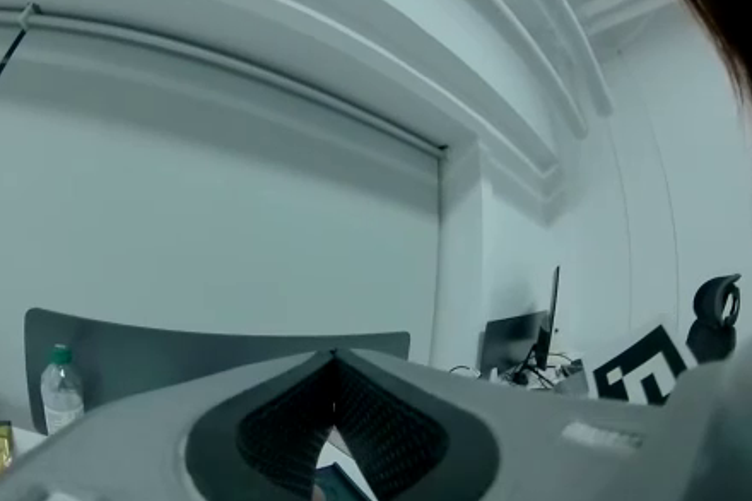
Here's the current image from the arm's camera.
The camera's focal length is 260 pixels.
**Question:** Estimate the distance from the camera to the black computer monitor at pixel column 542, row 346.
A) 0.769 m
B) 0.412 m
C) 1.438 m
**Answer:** A

